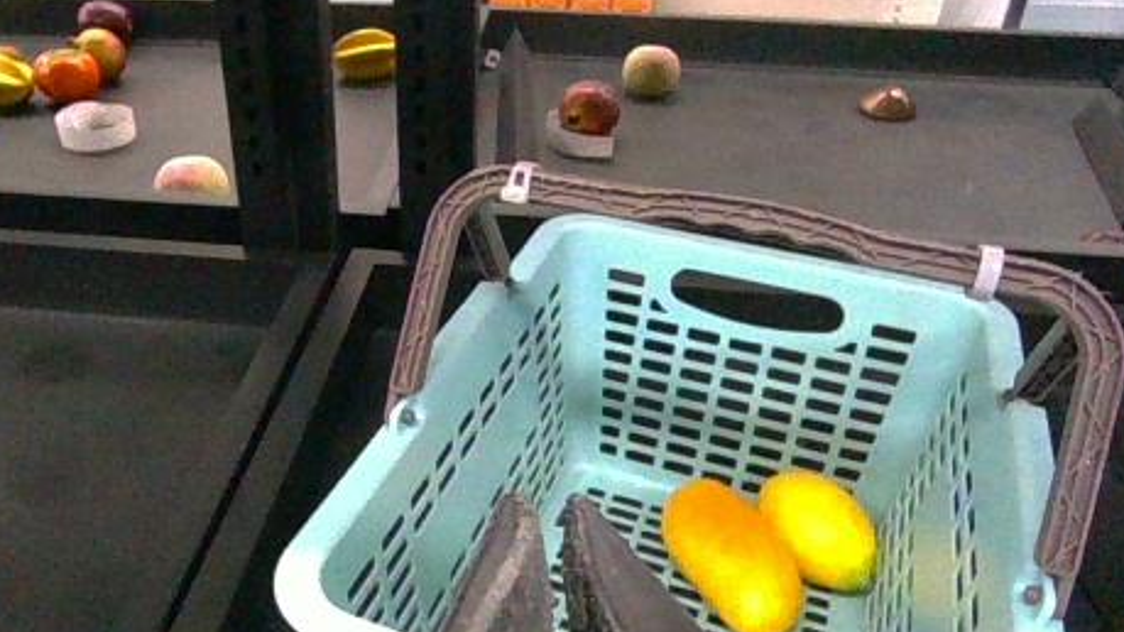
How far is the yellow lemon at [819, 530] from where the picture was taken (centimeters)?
60.3
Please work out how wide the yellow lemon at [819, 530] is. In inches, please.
2.1
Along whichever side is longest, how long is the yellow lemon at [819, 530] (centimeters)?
8.3
